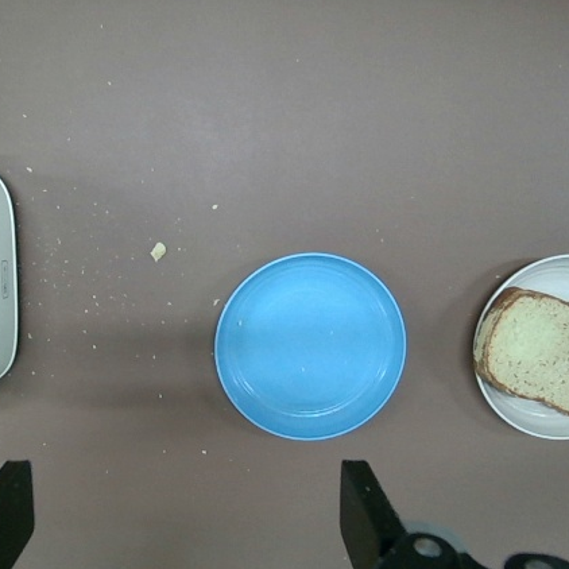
Judged by actual dimensions rather than image size, the smaller of the blue plate near 312,332 and the bread slice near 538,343 is the bread slice.
The bread slice sits, compared with the blue plate near 312,332, to the right in the photo.
